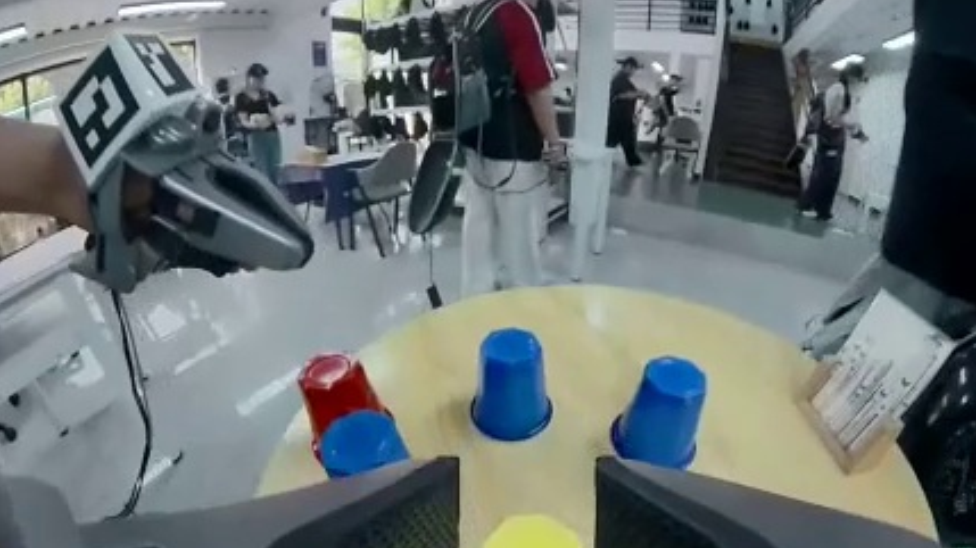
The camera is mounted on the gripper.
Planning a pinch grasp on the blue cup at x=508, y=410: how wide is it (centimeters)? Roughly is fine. 5 centimeters
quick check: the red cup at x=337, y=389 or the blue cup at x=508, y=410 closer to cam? the red cup
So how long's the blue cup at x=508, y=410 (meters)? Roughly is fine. 0.09 meters
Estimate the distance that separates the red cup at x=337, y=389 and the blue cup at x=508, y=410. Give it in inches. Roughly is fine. 5 inches
